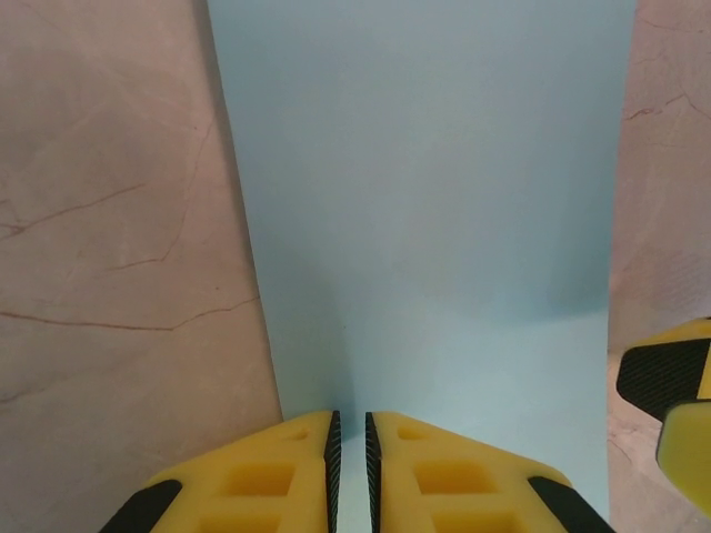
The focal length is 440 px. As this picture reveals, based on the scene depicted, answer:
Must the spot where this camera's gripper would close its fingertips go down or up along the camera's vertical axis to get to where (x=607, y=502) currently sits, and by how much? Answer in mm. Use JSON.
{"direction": "down", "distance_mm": 55}

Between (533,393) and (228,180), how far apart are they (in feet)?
0.34

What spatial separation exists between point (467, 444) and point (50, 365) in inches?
2.62

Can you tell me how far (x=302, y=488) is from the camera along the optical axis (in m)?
0.06

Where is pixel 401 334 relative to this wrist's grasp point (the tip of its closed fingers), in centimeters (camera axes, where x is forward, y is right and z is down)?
(0.4, 1.1, -2.0)

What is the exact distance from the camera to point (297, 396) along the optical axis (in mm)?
88

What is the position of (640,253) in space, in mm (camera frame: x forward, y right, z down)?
(142, 96, -5)

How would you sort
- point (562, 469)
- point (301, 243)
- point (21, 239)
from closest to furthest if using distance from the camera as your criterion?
point (21, 239)
point (301, 243)
point (562, 469)

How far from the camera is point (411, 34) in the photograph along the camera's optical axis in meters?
0.08

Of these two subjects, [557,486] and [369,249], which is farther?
[369,249]

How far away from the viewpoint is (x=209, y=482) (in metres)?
0.06

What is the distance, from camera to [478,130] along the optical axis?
0.09 m

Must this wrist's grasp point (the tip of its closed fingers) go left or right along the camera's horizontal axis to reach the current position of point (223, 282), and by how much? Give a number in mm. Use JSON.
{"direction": "left", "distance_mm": 22}

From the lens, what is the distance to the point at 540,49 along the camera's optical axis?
97mm

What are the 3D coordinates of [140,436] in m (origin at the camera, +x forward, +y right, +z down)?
(0.074, -0.036, 0.029)

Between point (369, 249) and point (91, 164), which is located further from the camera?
point (369, 249)

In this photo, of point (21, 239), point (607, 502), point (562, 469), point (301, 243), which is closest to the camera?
point (21, 239)

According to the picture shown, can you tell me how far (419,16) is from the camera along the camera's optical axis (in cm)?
8.0

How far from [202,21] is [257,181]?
0.081 feet

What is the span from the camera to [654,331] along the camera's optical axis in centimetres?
16.1

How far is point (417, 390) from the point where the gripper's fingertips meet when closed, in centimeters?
1.9

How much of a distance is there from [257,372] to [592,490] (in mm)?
142

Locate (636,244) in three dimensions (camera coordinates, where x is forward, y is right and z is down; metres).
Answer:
(0.139, 0.092, -0.007)

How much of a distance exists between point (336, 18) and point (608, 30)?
0.08m

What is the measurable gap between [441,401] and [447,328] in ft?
0.06

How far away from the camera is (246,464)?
0.227 feet

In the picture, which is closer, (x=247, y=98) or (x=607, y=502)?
(x=247, y=98)
